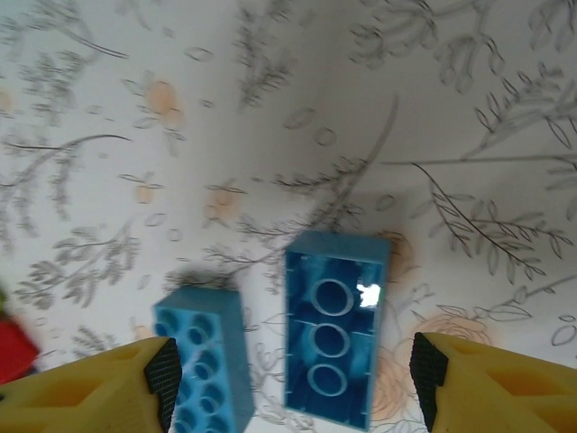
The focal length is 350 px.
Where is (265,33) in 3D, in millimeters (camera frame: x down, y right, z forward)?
(-62, -9, 118)

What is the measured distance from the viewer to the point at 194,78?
0.131 metres

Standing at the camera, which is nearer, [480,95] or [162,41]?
[480,95]

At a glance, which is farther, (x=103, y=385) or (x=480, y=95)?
(x=480, y=95)

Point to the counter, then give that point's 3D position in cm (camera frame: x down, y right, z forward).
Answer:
[270, 108], at (-3.8, -0.7, 12.4)

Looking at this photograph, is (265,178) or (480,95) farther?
(265,178)

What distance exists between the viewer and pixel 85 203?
16.7 centimetres

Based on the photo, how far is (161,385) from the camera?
0.269 ft

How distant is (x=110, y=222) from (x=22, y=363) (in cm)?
12.0

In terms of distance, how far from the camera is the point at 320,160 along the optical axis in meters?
0.123

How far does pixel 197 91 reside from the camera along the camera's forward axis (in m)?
0.132

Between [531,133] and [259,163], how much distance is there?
87 mm

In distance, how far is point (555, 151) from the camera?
99 millimetres

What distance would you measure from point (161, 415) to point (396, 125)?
0.339ft

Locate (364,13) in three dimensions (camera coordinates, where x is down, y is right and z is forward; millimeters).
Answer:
(-62, 22, 107)

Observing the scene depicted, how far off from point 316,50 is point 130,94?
0.080m

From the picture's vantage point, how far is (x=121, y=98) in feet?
0.475

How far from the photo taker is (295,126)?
12.3cm
